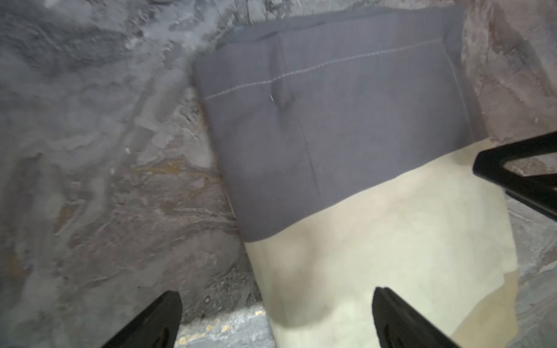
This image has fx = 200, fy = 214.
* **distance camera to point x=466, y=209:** 15.0 centimeters.
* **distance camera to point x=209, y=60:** 12.1 centimeters.
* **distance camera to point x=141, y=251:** 10.7 centimeters.
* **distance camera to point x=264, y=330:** 12.3 centimeters.
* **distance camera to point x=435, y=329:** 6.6 centimeters.
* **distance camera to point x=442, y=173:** 15.0 centimeters.
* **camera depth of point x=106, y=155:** 10.4 centimeters.
